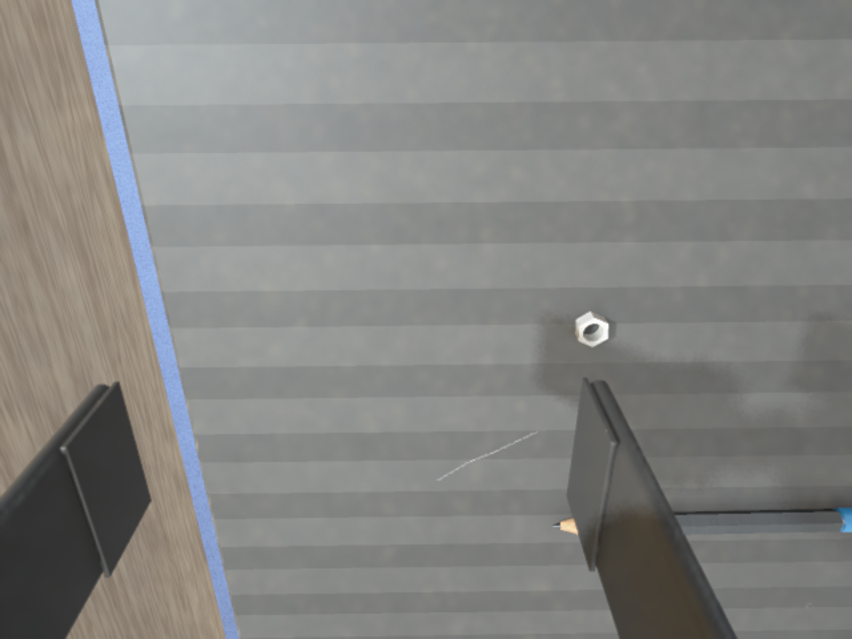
1. Tell me which way, left or right, the TCP should go for the pencil.
1: left
2: right
2
2. Give me the side offset to the nut, measured from the fingertips.
1: left 7.0 cm
2: right 7.0 cm
2
3. Tell me how much farther the gripper must advance to line up with the nut.
1: 10.4 cm
2: 5.1 cm
1
4. How far does the hand have to reach forward to get level with the pencil?
1: 19.5 cm
2: 9.9 cm
2
5. How far forward is point x=663, y=305, measured from the fingertips along where the gripper points?
1: 2.6 cm
2: 5.3 cm
3: 10.6 cm
4: 21.4 cm
3
6. how far do I still have to push forward to be even with point x=607, y=238
1: 5.7 cm
2: 1.6 cm
3: 10.6 cm
4: 3.0 cm
3
